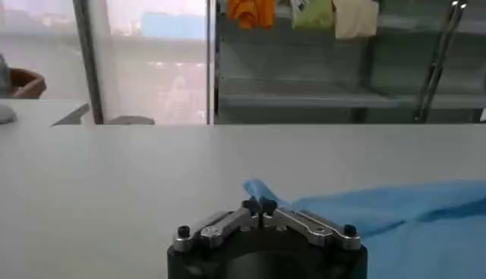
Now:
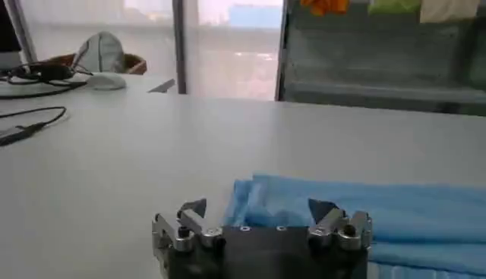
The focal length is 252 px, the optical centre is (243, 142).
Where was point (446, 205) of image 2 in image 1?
[435, 241]
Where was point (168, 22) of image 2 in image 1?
[71, 29]
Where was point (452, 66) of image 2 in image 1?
[359, 75]
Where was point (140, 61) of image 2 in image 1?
[36, 78]
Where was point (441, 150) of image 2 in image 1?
[396, 169]
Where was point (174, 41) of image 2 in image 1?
[81, 52]
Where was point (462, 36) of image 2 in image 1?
[363, 50]
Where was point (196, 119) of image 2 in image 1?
[128, 162]
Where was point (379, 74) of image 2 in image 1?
[303, 84]
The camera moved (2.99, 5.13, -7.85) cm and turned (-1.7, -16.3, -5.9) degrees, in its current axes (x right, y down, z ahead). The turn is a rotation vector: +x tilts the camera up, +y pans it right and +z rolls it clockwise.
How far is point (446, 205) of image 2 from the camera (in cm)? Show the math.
In image 1: (435, 241)
Lens distortion: small
Without the rotation = (435, 241) rotated by (1.7, 16.3, 5.9) degrees = (563, 292)
Shift in x = 563 - 446 = 117 px
Pixels from centre = 563 - 243 = 320 px
Depth = (focal length · move right - pixels from centre · move ahead) / shift = (252 · 2.99 - 320 · (-7.85)) / 117 = (753.48 - (-2512)) / 117 = 3265.48 / 117 = 27.9 cm
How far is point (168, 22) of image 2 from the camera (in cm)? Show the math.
In image 1: (71, 29)
Lens distortion: small
Without the rotation = (71, 29) rotated by (1.7, 16.3, 5.9) degrees = (170, 23)
Shift in x = 170 - 168 = 2 px, too small to triangulate
Depth ≈ 167.0 cm
